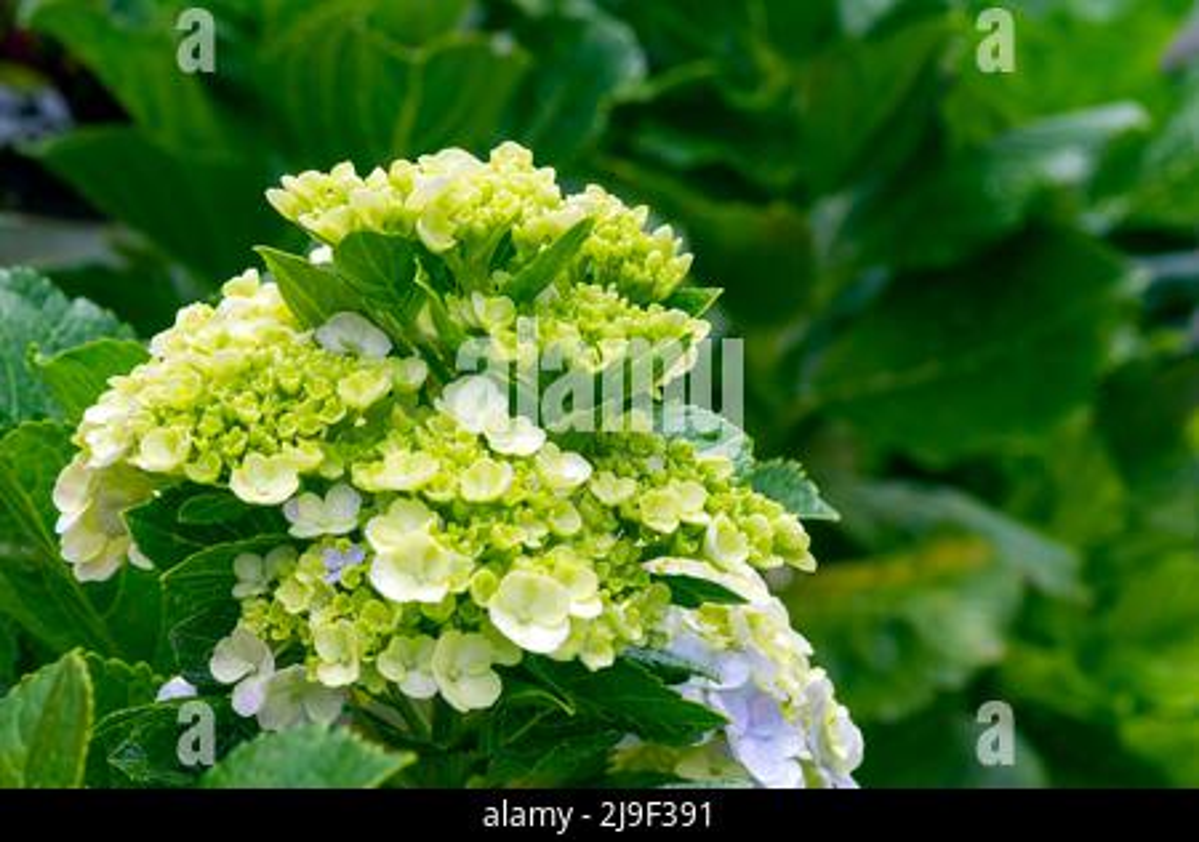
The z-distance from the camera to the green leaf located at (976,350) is 39.0 in.
